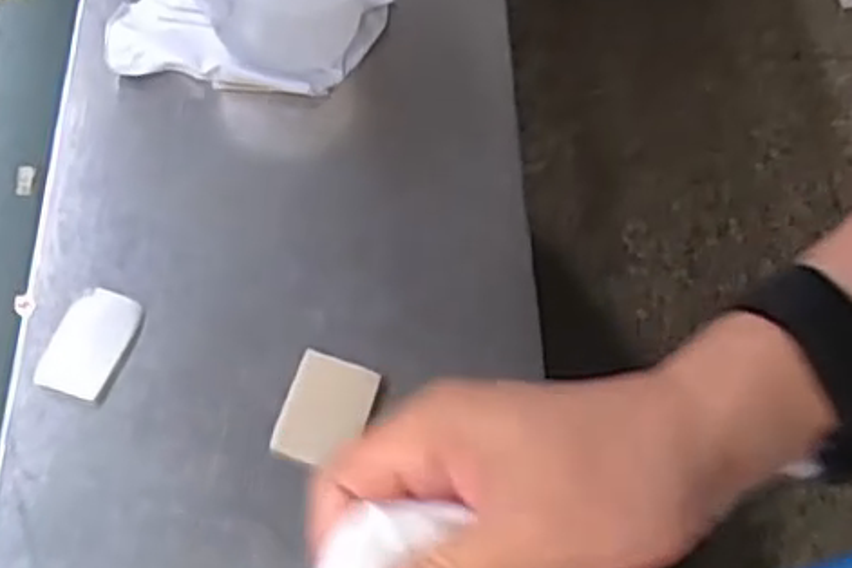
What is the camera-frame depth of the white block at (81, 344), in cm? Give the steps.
Edges: (118, 293), (62, 394)
Real span across the view ≈ 5.9 cm
Span in the image = √((118 − 62)² + (394 − 293)²) = 115 px
Focal length ≈ 1060 px
Depth = focal length × real span / span in the image = 1060 × 5.9 / 115 = 54.4 cm
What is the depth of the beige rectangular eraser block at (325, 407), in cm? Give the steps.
Edges: (347, 361), (305, 465)
Real span across the view ≈ 5.5 cm
Span in the image = √((347 − 305)² + (465 − 361)²) = 112 px
Depth = focal length × real span / span in the image = 1060 × 5.5 / 112 = 52.1 cm
